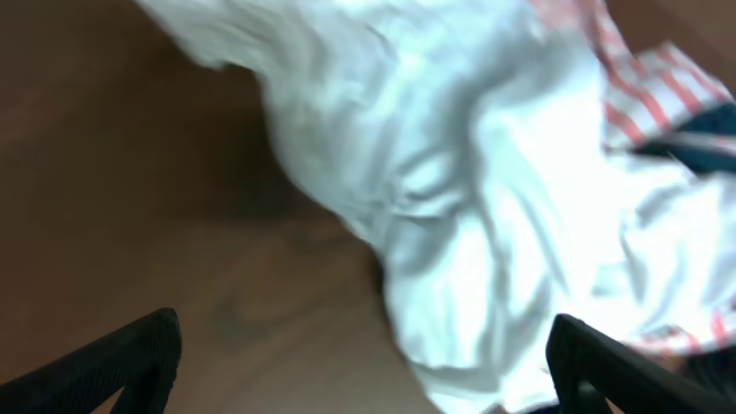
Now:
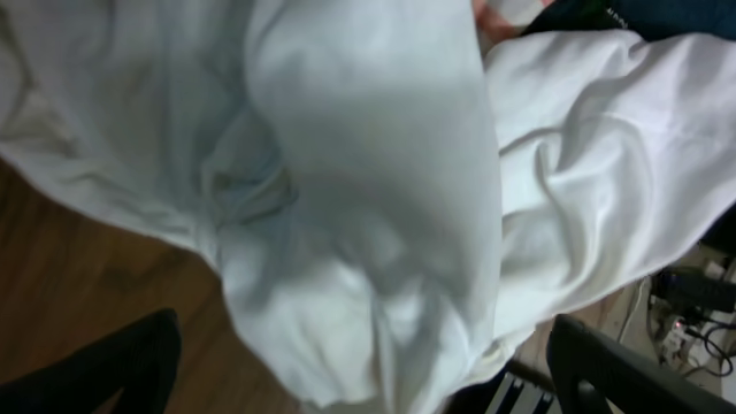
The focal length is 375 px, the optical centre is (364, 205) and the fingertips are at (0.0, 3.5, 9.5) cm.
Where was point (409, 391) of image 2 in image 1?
[513, 355]
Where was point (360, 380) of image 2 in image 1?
[471, 348]
